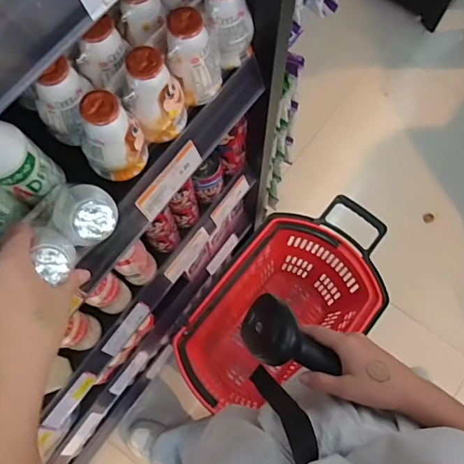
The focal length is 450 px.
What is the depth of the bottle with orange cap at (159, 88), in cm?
44.8
